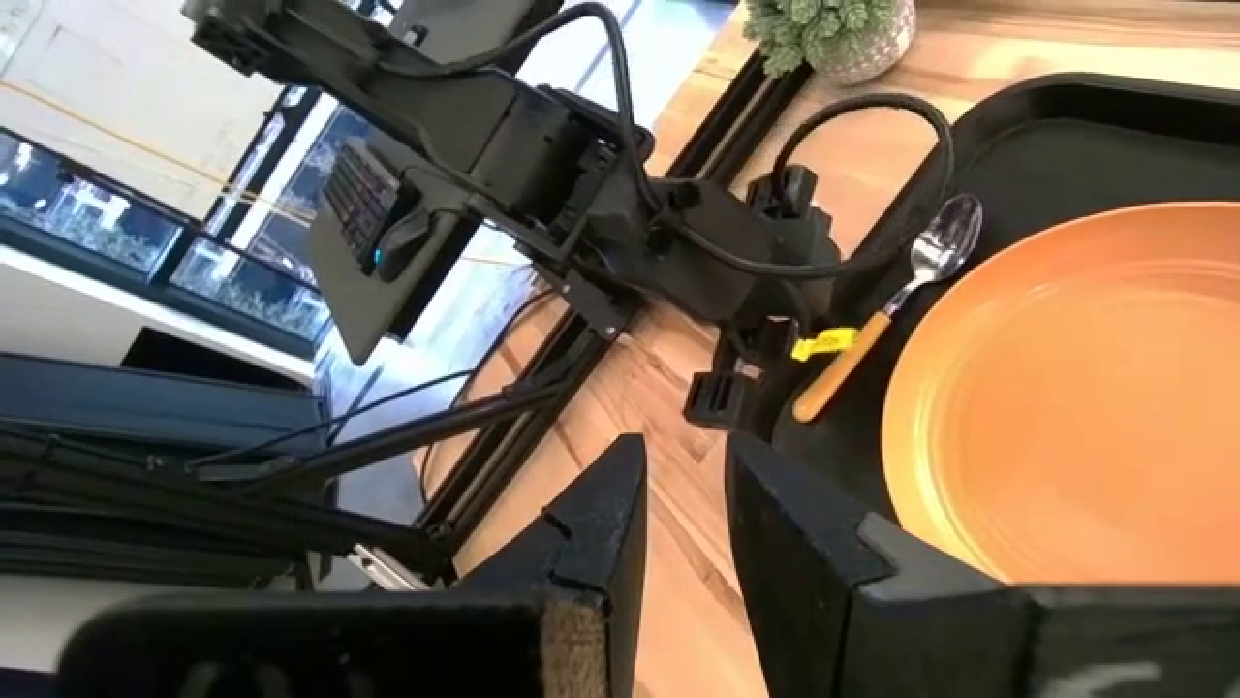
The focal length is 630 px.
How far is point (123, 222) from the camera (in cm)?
285.6
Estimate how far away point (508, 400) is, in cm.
62.9
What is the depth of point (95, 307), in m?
2.798
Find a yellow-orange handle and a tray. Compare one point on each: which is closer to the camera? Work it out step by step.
Yellow-orange handle: at (816, 396), depth: about 46.1 cm
Tray: at (1082, 144), depth: about 41.5 cm
Depths: 41.5 < 46.1
Closer: tray
